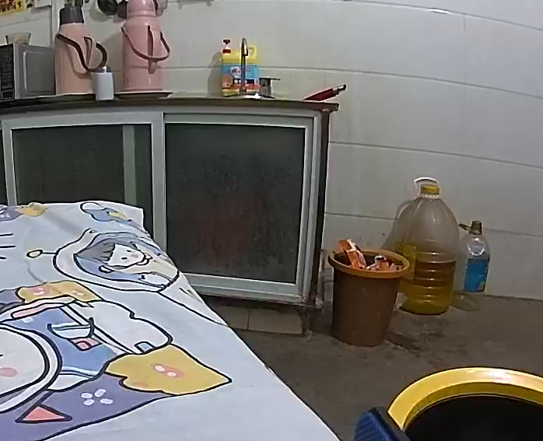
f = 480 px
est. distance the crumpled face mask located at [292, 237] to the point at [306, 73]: not in this picture
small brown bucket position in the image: [366, 299]
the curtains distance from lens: not visible
